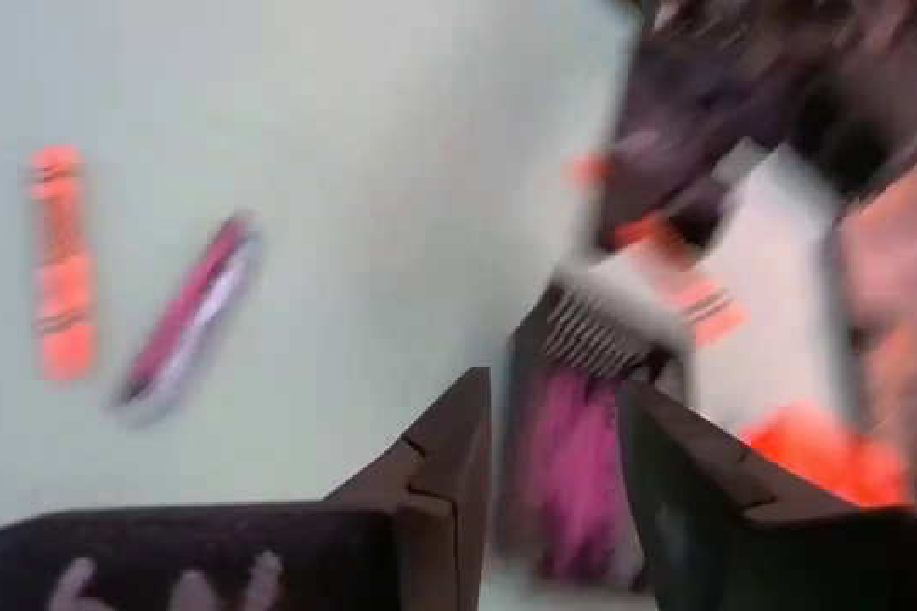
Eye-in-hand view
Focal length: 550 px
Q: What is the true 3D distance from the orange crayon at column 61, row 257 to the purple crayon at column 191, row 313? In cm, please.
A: Approximately 4.8 centimetres.
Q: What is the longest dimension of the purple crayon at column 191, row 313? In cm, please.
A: Looks like 9.8 centimetres.
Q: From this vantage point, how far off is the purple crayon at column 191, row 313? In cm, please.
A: 22.0 centimetres or so.
